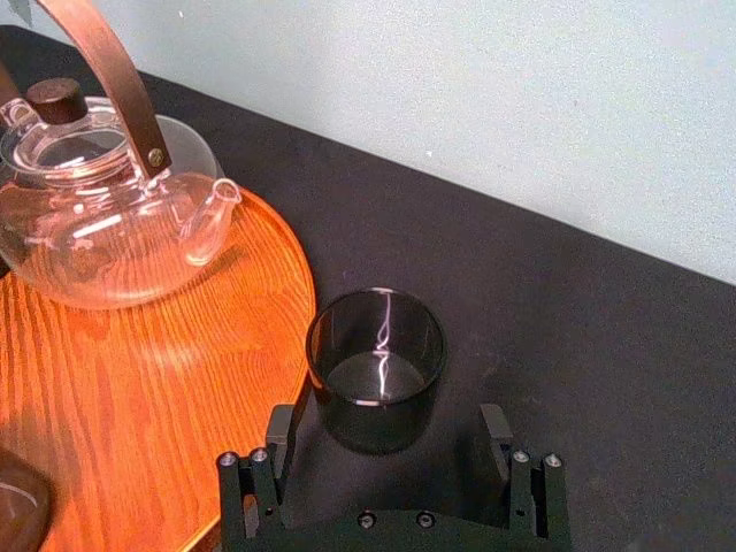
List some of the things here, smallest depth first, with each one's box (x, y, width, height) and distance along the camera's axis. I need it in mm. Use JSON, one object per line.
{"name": "round wooden tray", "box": [0, 192, 315, 359], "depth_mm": 244}
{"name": "glass teapot", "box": [0, 0, 240, 309], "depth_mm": 248}
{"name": "dark glass cup", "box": [306, 288, 140, 166], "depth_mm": 267}

